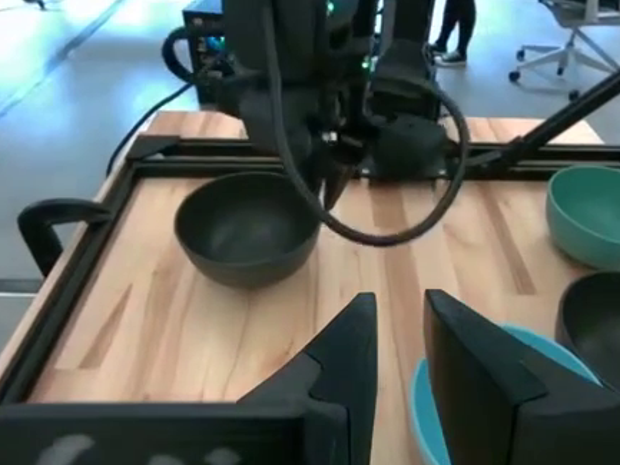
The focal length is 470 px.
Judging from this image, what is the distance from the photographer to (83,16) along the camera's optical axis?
3759mm

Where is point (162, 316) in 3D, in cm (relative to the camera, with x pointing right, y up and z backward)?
(-14.8, -8.6, -48.7)

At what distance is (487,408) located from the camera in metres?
0.065

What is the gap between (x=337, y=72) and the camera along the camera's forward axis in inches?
11.83

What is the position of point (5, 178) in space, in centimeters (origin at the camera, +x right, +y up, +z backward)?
(-133.7, 24.0, -217.1)

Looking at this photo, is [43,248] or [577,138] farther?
[577,138]

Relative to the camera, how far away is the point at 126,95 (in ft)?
9.049

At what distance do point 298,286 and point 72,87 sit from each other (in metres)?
2.831

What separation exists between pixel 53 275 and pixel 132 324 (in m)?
0.113

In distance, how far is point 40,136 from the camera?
2.432 meters

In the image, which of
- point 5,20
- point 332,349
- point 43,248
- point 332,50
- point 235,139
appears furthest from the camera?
point 5,20

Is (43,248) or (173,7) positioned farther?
(173,7)

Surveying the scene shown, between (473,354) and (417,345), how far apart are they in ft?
1.317

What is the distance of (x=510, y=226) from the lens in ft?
1.906

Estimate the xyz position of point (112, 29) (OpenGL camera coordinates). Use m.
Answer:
(-1.446, 1.502, -3.554)

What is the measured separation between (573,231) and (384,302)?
22.4 centimetres

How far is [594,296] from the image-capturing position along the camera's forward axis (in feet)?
1.380

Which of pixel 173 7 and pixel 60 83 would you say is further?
pixel 173 7

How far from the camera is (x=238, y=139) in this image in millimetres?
715

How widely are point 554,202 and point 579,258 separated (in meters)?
0.082

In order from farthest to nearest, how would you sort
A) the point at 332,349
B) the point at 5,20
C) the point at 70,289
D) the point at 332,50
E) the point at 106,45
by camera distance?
the point at 5,20, the point at 106,45, the point at 70,289, the point at 332,50, the point at 332,349

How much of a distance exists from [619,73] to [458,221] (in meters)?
0.278

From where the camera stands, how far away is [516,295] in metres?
0.496
